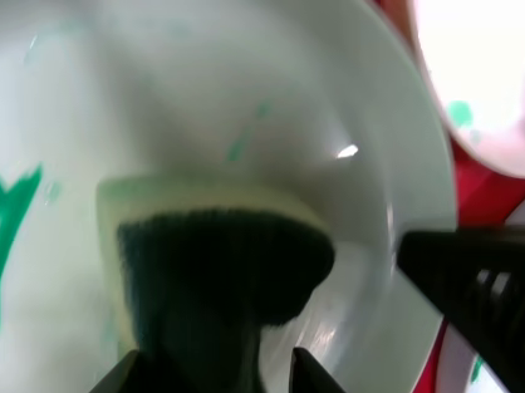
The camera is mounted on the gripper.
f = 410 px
How do I reposition the tool tip sideways and up or down so it's aimed at the sponge? I need it in millimeters. No need to be exact. Answer: Approximately 0 mm to the right and 22 mm up.
From the tips of the fingers, how far forward along the approach axis is the sponge? I need it in millimeters. No need to be exact. Answer: About 18 mm along the axis.
